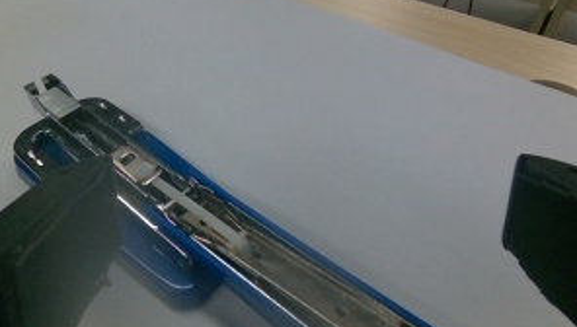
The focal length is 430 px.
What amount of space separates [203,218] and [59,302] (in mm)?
88

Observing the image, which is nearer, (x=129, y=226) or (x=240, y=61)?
(x=129, y=226)

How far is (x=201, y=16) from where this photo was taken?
32.2cm

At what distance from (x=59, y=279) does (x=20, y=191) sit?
168 millimetres

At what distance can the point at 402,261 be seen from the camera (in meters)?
0.178

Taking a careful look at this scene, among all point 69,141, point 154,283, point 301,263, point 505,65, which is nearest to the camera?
point 301,263

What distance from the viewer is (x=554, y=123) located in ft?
0.770

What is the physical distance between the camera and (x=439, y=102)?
0.812ft

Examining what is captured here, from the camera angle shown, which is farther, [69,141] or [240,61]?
[240,61]

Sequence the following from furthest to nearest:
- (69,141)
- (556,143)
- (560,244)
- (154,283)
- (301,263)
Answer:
(556,143), (69,141), (154,283), (301,263), (560,244)

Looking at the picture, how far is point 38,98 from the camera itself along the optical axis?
0.196 m

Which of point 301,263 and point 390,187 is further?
point 390,187

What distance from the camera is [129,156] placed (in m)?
0.176

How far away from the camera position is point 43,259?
0.201ft

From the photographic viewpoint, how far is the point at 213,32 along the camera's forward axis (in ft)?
0.999

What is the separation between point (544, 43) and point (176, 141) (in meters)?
0.290

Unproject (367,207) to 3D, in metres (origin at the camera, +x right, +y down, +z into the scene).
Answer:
(0.036, 0.020, 0.197)

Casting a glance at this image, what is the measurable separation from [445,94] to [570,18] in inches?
49.99

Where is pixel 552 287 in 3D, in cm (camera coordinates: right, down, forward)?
(4.9, 2.3, 8.2)

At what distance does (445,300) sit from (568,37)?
4.342 ft

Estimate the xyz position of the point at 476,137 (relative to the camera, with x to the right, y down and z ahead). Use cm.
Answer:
(9.9, -1.4, 22.7)

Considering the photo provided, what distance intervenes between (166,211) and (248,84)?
126mm

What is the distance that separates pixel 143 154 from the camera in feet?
0.582
